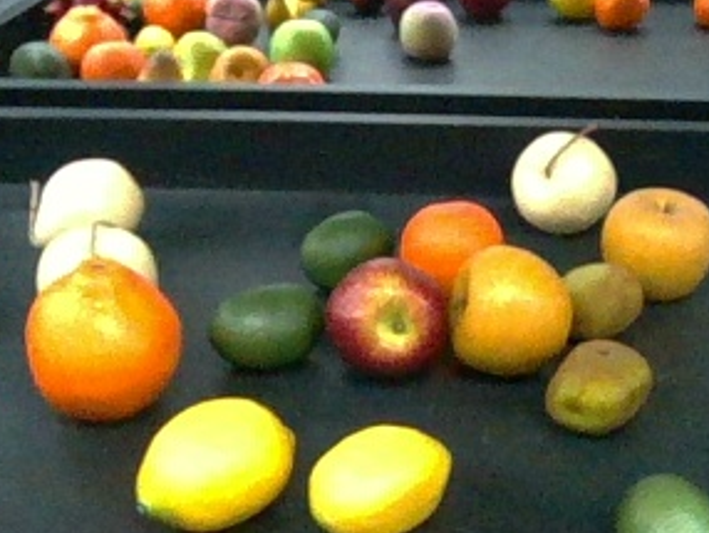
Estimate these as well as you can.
<question>How far does point (x=596, y=380) lie from the point of view of this shot (meters)? Reply in plain English.</question>
<answer>Its depth is about 0.617 m.</answer>
<question>What's the distance between point (x=43, y=209) and the bright yellow oval lemon near (x=214, y=462) (meters)? Reply in plain English.</question>
<answer>Approximately 0.378 m.</answer>
<question>How far off is point (x=464, y=462) from point (x=444, y=452) (meters)? Reply in plain English.</question>
<answer>It's about 0.045 m.</answer>
<question>Find the distance between the bright yellow oval lemon near (x=214, y=462) and the camera. I need it in meters. Reply in plain English.</question>
<answer>It's about 0.525 m away.</answer>
<question>From the camera's point of view, how much farther is point (x=549, y=154) than point (x=444, y=343) (meters)? Reply in plain English.</question>
<answer>0.224 m.</answer>
<question>How far back from the lens is point (x=145, y=308) (meters)? Reply in plain English.</question>
<answer>Maybe 0.625 m.</answer>
